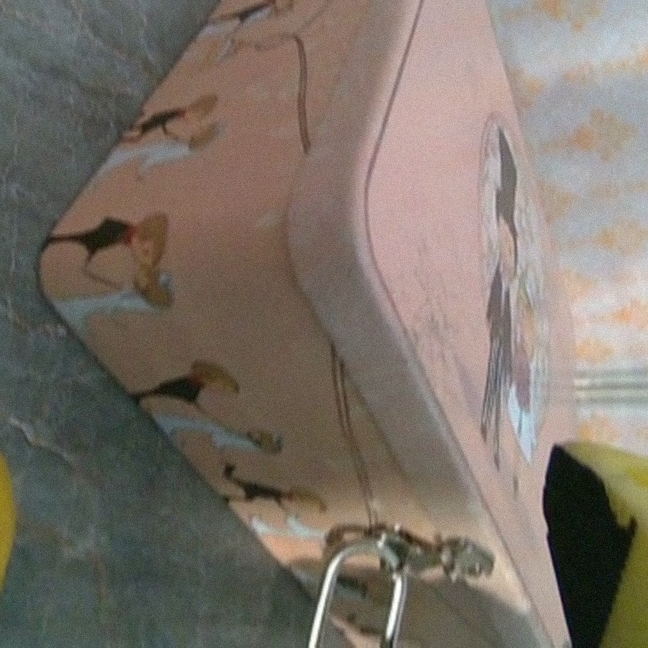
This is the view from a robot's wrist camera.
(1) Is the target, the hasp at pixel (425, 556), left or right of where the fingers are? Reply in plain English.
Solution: To bring the tool in line with the hasp at pixel (425, 556), nudge it right.
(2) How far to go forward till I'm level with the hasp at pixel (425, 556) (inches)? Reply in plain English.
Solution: The approach-axis offset between the TCP and the hasp at pixel (425, 556) is 2.4 inches.
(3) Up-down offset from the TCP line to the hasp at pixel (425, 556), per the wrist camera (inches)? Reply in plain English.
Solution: Looking through the wrist camera, the vertical separation between the gripper's forward line and the hasp at pixel (425, 556) is 3.6 inches down.
